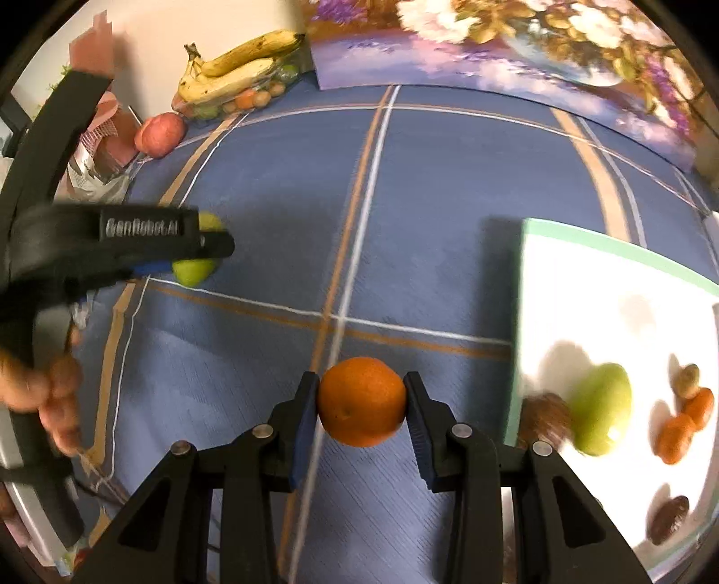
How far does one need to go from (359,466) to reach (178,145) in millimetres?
467

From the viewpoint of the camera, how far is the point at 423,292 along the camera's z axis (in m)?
0.154

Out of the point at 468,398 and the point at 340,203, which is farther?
the point at 340,203

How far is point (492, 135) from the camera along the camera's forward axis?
0.611ft

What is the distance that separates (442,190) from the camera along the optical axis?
17.3 centimetres

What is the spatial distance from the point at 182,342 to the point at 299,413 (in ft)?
0.467

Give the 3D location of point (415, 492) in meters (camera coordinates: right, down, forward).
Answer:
(0.030, 0.096, 0.118)

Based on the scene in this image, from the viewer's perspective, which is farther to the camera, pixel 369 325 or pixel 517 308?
pixel 369 325

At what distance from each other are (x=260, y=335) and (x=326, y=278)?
0.179 feet

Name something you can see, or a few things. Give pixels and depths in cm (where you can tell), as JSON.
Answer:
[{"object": "orange", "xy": [361, 399], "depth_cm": 9.4}, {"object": "white tray", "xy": [629, 279]}]

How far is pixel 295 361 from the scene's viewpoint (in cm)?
15.4

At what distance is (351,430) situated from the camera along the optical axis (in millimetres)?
95

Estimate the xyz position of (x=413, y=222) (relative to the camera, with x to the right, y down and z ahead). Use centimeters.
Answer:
(3.5, -5.5, 16.9)

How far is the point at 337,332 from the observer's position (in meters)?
0.156

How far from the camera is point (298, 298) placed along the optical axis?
0.168 m

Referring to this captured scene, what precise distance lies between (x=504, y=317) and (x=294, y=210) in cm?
16.1

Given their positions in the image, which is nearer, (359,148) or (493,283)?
(493,283)

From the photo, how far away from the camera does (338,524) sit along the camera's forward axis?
0.383 ft
